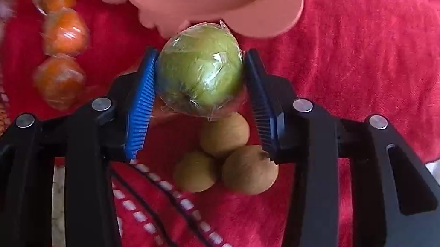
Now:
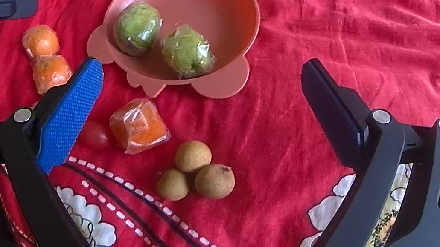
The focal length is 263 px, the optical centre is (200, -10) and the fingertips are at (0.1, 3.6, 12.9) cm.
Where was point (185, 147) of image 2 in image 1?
[214, 120]
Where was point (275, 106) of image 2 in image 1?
[338, 59]
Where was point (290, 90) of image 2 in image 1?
[359, 34]
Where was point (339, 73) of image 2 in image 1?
[420, 12]
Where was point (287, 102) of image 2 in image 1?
[355, 53]
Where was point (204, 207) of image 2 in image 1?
[234, 202]
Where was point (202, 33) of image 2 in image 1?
out of view
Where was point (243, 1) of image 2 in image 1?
out of view
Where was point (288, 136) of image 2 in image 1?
[357, 105]
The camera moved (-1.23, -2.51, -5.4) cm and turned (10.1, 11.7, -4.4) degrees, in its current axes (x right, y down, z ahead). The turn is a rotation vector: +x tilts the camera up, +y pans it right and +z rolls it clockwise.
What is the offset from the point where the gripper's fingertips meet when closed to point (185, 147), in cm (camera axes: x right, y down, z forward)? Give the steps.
In image 1: (214, 120)
Lens distortion: large, but it mostly cancels out here
With the camera's turn undone = (214, 120) rotated by (-10.1, -11.7, 4.4) degrees = (145, 185)
Disparity in x = 145 − 185 = -40 px
Pixels from centre = 145 − 200 = -55 px
Depth = (focal length × move right − pixels from centre × move ahead) / disparity = (263 × (-1.23) − (-55) × (-5.4)) / (-40) = (-323.49 − 297) / (-40) = -620.49 / (-40) = 15.5 cm
Right of the camera ≈ -1.0 cm
Down from the camera ≈ 10.6 cm
Offset = (right, down, depth) − fingertips = (-1.0, 10.6, 15.5) − (0.1, 3.6, 12.9) = (-1.1, 7.0, 2.6) cm
Is that point where the fingertips would close? no
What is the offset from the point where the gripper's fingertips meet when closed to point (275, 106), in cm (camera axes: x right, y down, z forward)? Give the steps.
In image 1: (338, 59)
Lens distortion: too large to triangulate
Estimated depth ≈ 17.7 cm
Right of the camera ≈ 5.5 cm
Down from the camera ≈ 8.7 cm
Offset = (right, down, depth) − fingertips = (5.5, 8.7, 17.7) − (0.1, 3.6, 12.9) = (5.4, 5.1, 4.8) cm
Is that point where the fingertips would close? no
